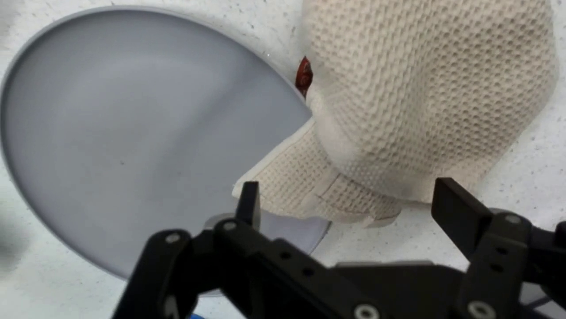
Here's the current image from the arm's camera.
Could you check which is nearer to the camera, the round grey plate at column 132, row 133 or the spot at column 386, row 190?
The spot at column 386, row 190.
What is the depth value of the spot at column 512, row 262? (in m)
0.084 meters.
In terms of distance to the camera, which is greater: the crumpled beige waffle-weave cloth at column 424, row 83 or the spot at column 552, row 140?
The spot at column 552, row 140.
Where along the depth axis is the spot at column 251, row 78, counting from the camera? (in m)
0.217 meters.
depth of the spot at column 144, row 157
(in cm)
26.2 centimeters.
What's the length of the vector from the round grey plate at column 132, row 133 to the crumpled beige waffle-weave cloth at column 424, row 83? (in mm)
211 millimeters.
